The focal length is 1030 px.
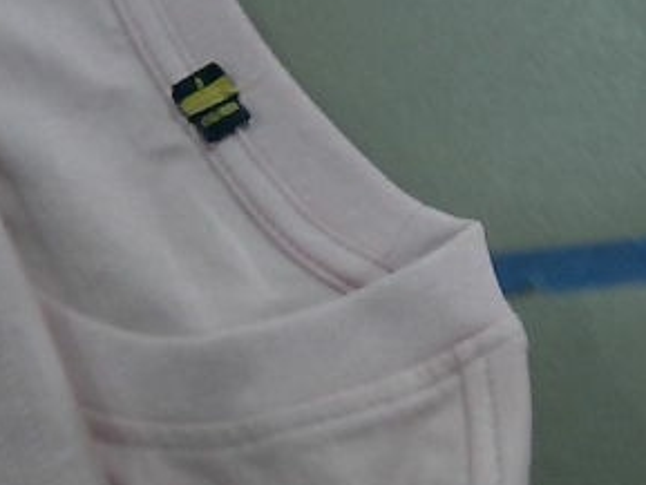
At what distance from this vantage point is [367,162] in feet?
0.709

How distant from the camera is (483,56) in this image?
223 mm

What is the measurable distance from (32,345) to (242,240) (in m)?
0.045

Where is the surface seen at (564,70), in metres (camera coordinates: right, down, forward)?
(0.052, -0.037, 0.221)

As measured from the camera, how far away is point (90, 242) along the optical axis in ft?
0.691

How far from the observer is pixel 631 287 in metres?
0.203

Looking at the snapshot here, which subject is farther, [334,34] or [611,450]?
[334,34]

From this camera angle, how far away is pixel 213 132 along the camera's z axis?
0.219 metres

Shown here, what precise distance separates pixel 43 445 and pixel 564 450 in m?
0.096

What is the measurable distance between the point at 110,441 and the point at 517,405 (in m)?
0.075

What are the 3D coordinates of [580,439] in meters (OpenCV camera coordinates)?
(0.048, 0.037, 0.193)

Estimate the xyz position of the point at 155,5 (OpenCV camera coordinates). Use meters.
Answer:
(-0.037, -0.053, 0.231)

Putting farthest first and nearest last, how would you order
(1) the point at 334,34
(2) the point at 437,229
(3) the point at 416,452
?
(1) the point at 334,34 > (2) the point at 437,229 > (3) the point at 416,452

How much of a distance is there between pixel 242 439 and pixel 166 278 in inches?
1.55

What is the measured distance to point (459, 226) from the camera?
0.204 meters

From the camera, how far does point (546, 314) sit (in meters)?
0.202

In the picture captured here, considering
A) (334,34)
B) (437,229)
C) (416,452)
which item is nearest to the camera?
(416,452)

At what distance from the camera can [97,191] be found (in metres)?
0.215

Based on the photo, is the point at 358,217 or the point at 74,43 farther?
the point at 74,43

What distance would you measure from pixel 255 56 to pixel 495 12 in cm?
5.4

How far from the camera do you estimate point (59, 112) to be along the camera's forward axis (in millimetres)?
224

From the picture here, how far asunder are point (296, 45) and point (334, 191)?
1.47 inches

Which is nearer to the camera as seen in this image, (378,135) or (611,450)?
(611,450)
